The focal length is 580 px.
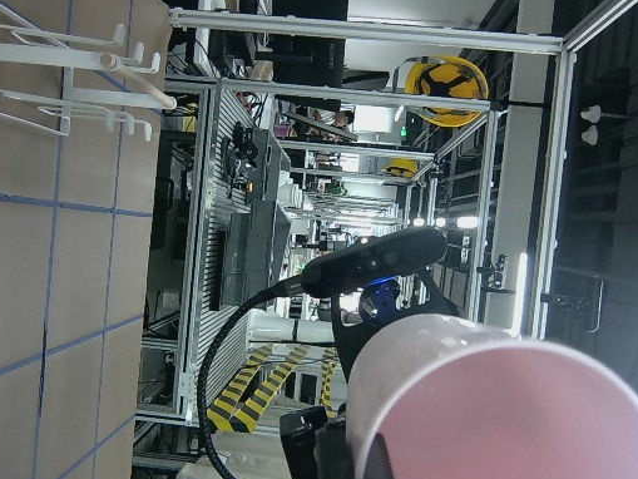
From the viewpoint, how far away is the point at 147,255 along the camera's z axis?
1.36m

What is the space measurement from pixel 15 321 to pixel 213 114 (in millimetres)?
1275

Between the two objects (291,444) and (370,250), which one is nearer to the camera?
(291,444)

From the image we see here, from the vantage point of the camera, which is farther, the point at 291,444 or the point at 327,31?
the point at 327,31

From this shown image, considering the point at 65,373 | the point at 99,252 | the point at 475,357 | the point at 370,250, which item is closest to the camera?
the point at 475,357

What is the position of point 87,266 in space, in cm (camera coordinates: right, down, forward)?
(-41.9, 4.9, 103.9)

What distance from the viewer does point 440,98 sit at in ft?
6.06

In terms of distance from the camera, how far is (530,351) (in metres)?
0.18

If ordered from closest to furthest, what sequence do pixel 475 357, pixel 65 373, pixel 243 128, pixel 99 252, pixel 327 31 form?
1. pixel 475 357
2. pixel 65 373
3. pixel 99 252
4. pixel 327 31
5. pixel 243 128

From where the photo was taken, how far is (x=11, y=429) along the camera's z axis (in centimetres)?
83.2

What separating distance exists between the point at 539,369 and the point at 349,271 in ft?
0.57

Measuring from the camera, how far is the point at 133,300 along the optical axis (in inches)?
51.27

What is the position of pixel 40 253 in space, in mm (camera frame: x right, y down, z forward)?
(-423, 22, 873)

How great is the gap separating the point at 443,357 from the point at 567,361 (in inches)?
1.63

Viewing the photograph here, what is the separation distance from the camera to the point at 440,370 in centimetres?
20.1

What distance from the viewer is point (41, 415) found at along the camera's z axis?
919 mm

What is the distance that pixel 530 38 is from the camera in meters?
1.35

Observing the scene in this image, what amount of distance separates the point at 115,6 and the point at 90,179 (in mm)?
322

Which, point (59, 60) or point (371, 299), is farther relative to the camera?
point (59, 60)

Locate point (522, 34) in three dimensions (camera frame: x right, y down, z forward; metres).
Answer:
(0.462, -0.467, 1.354)

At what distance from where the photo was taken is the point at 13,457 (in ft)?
2.76

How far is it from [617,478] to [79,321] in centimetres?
100.9

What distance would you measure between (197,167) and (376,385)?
1864 mm
